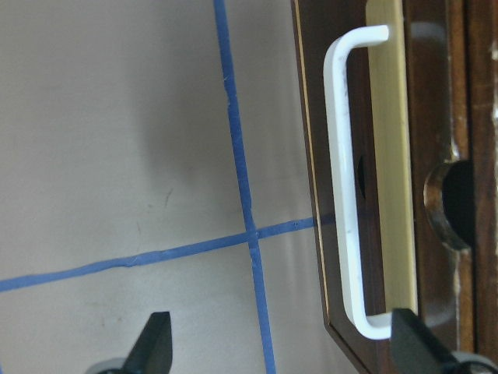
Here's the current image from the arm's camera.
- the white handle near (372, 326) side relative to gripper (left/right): right
